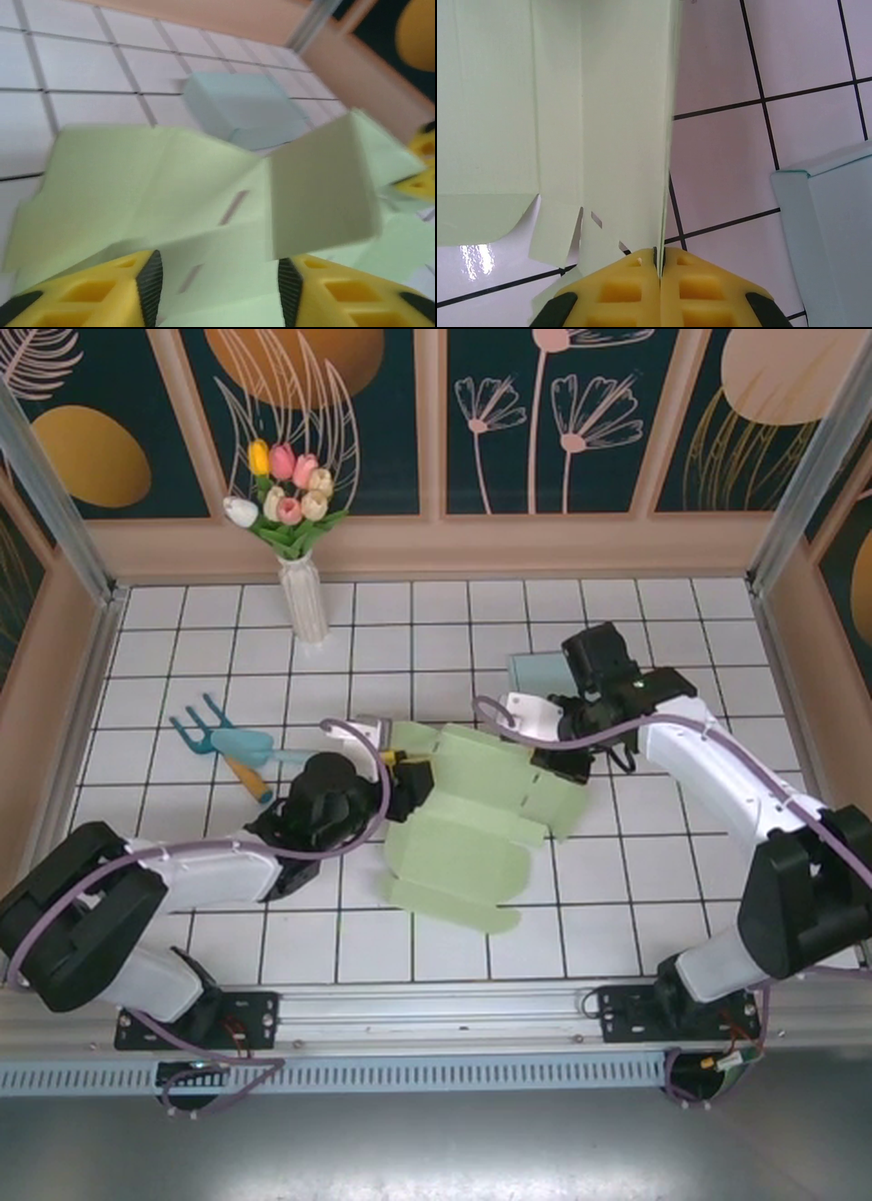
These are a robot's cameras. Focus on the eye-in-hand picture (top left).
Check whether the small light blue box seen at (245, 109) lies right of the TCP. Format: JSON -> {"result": true}
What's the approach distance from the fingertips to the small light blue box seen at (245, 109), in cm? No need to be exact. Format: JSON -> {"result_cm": 26}
